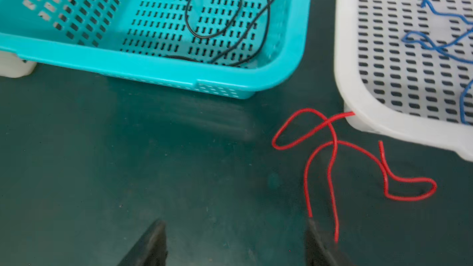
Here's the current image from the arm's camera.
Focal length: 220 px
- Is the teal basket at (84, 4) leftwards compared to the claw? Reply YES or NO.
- YES
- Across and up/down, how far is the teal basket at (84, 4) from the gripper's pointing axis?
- left by 16.6 cm, then up by 6.7 cm
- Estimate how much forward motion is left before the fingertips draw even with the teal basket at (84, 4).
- ~21.4 cm
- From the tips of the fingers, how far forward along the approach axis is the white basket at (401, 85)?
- ~14.9 cm
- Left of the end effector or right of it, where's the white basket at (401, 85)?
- right
